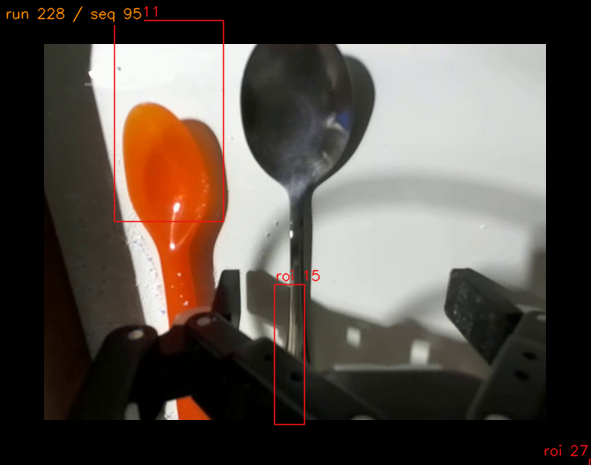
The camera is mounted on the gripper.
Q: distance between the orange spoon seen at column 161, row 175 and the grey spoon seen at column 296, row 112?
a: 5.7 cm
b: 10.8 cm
a: 5.7 cm
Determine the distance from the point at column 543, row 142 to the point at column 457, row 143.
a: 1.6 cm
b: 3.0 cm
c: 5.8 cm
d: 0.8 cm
b: 3.0 cm
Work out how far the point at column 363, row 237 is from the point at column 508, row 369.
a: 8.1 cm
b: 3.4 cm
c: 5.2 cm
a: 8.1 cm
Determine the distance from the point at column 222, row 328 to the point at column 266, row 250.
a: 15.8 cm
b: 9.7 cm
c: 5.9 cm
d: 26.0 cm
c: 5.9 cm
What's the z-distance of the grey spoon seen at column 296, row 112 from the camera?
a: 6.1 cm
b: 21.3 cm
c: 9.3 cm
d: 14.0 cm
d: 14.0 cm
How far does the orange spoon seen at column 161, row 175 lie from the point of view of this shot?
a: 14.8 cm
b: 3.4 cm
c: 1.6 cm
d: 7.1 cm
a: 14.8 cm
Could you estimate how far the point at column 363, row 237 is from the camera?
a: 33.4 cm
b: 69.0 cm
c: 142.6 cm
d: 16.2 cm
d: 16.2 cm
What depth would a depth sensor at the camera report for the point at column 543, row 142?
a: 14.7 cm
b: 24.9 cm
a: 14.7 cm
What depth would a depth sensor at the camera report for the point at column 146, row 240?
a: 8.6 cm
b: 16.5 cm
b: 16.5 cm
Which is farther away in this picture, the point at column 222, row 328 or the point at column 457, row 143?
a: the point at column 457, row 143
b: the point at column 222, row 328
a: the point at column 457, row 143
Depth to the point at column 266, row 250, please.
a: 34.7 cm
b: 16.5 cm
b: 16.5 cm
